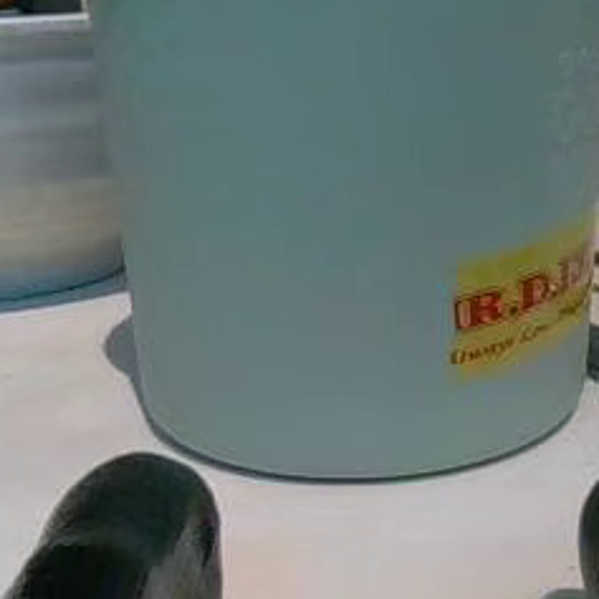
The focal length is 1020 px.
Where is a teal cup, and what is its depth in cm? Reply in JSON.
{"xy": [350, 54], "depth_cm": 13.1}
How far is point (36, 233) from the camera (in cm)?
25.1
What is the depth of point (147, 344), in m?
0.174
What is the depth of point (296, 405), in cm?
15.5
